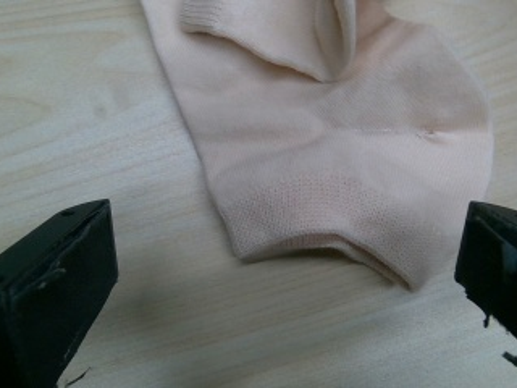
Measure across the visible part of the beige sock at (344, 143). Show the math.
True size ≈ 10.8 cm
Opposite edges: (194, 143), (491, 143)
Apparent size = 491 − 194 = 297 px
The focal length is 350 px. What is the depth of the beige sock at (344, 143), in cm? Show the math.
Distance from the camera = focal length × true size ÷ apparent size = 350 × 10.8 ÷ 297 = 12.7 cm
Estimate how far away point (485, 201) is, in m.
0.126
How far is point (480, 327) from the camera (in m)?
0.119
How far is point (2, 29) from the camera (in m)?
0.125
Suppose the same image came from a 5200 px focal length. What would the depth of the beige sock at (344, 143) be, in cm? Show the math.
Distance from the camera = focal length × true size ÷ apparent size = 5200 × 10.8 ÷ 297 = 189.1 cm
